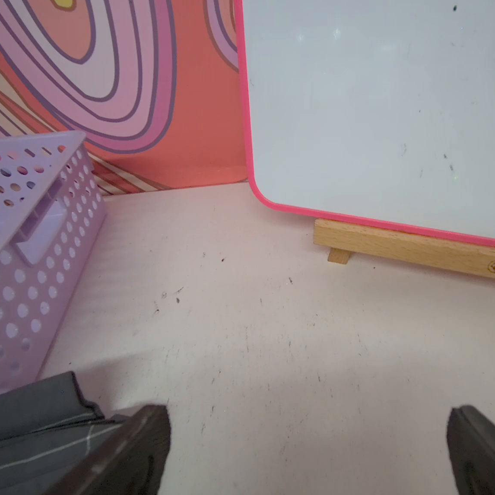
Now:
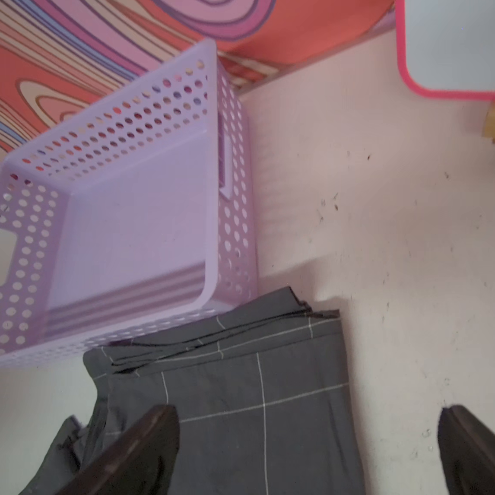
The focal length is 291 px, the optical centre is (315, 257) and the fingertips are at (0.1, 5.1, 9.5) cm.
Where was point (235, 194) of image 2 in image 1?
[46, 265]
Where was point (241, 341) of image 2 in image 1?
out of view
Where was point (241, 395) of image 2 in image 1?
out of view
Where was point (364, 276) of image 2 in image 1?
[191, 374]
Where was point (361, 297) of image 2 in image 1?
[181, 399]
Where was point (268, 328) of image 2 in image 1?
[17, 449]
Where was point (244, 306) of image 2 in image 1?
out of view
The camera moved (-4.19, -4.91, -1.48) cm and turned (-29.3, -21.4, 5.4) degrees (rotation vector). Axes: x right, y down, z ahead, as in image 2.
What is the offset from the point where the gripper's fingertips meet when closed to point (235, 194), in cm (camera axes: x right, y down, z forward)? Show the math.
Match in image 1: (46, 265)
Lens distortion: small, but non-square pixels can throw off triangulation
Depth ≈ 26.5 cm
Right of the camera ≈ -7.3 cm
Down from the camera ≈ -5.3 cm
From the fingertips = (right, down, depth) - fingertips = (-7.3, -5.3, 26.5) - (0.1, 5.1, 9.5) = (-7.4, -10.4, 17.0) cm
Between the fingers? no
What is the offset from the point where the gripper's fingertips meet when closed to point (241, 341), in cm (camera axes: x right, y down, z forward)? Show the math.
Match in image 1: out of view, so can't triangulate
Depth ≈ 24.8 cm
Right of the camera ≈ -6.3 cm
Down from the camera ≈ 6.7 cm
From the fingertips = (right, down, depth) - fingertips = (-6.3, 6.7, 24.8) - (0.1, 5.1, 9.5) = (-6.4, 1.6, 15.3) cm
Between the fingers? no
